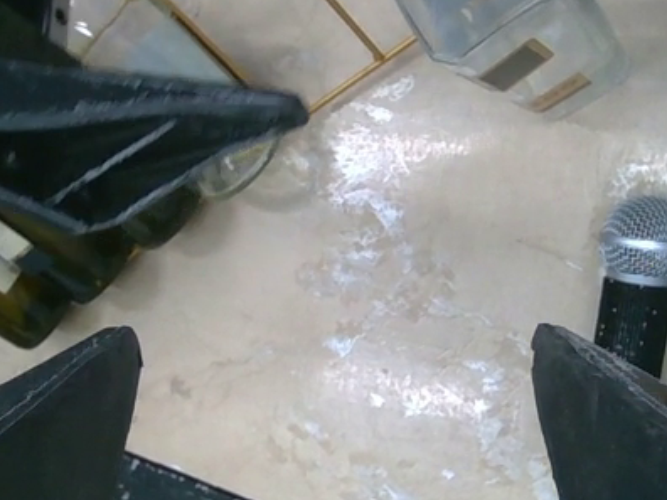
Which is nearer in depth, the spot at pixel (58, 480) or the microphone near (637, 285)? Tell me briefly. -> The spot at pixel (58, 480) is closer to the camera.
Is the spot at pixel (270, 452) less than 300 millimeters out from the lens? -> no
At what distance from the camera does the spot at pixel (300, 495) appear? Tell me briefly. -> Approximately 558 millimeters.
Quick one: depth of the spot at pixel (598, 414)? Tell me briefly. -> Roughly 112 millimeters.
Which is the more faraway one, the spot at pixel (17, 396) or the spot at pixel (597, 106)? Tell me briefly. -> Farther: the spot at pixel (597, 106)
